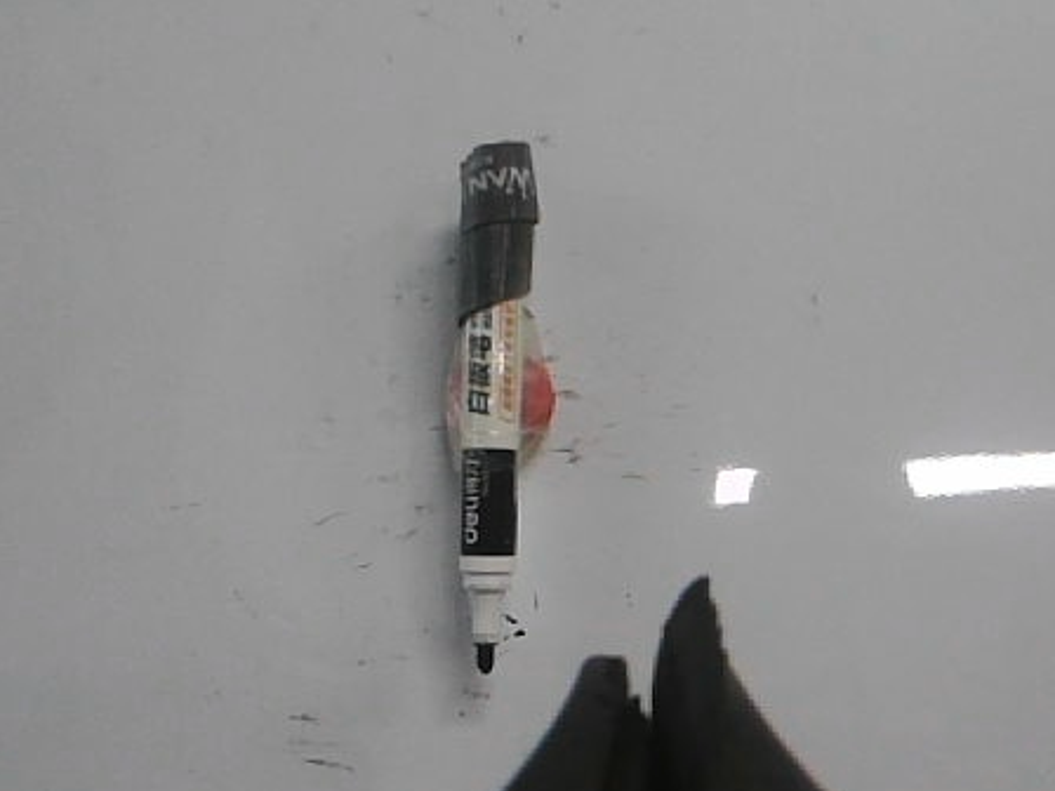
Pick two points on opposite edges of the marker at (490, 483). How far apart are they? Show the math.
True span ≈ 13.8 cm
Endpoints: (484, 672), (501, 142)
Span in the image = √((501 - 484)² + (672 - 142)²) = 530 px
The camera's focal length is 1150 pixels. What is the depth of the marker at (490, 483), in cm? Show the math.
Distance = focal length × true span / span in the image = 1150 × 13.8 / 530 = 29.9 cm
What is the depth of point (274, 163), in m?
0.334
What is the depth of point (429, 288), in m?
0.328
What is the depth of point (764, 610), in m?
0.315
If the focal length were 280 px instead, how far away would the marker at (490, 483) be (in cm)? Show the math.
Distance = focal length × true span / span in the image = 280 × 13.8 / 530 = 7.3 cm
